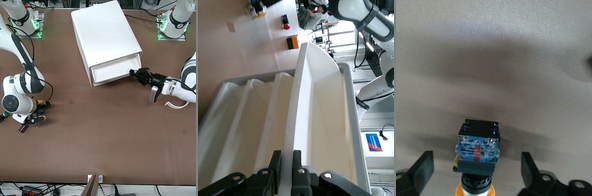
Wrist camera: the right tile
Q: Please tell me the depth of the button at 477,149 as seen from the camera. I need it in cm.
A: 12.8
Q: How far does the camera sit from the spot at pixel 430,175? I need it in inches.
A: 5.6
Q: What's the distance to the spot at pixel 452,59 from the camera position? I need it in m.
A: 0.130
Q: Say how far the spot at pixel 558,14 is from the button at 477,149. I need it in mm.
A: 120
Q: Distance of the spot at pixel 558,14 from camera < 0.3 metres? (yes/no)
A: Yes.
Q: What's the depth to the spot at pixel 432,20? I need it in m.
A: 0.121
